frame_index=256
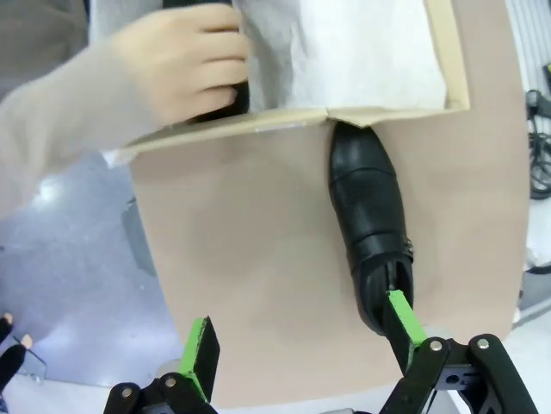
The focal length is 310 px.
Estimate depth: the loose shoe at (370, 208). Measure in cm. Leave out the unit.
34.1
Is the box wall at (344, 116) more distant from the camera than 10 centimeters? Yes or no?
Yes
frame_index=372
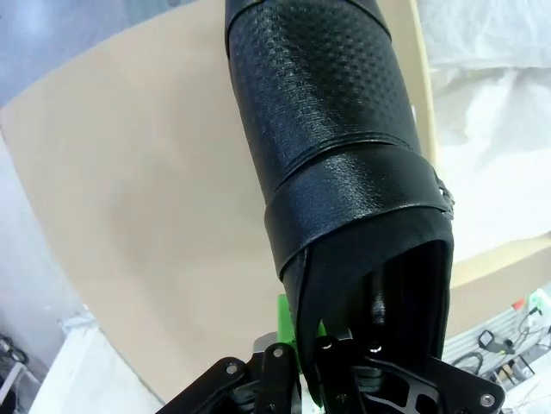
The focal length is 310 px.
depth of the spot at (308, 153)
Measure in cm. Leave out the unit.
9.7
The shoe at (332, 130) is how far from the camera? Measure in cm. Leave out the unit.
9.6
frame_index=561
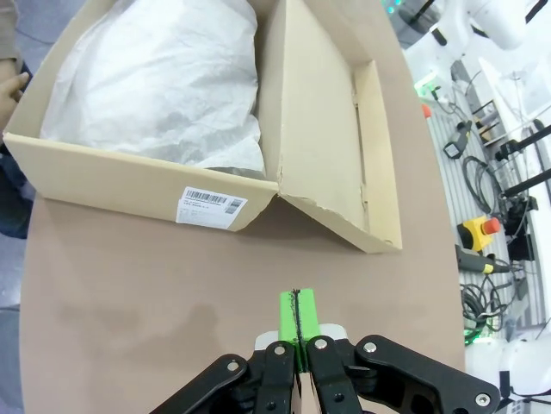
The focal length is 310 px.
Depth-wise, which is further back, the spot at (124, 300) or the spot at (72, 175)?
spot at (124, 300)
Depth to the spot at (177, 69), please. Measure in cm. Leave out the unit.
26.3
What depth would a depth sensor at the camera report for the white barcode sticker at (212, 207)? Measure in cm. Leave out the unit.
25.6
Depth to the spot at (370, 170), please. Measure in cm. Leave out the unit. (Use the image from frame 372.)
9.0
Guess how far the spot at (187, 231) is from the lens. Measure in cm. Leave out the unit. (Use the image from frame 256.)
40.5
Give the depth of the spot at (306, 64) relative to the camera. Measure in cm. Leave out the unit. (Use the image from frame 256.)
24.4
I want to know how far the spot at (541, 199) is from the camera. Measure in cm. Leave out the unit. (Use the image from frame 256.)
49.4
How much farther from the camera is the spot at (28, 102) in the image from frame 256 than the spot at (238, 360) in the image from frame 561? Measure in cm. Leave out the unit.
6.9
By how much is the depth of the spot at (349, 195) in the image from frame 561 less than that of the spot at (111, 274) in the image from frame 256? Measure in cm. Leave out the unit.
107.5
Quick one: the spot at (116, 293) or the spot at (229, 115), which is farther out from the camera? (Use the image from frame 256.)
spot at (116, 293)
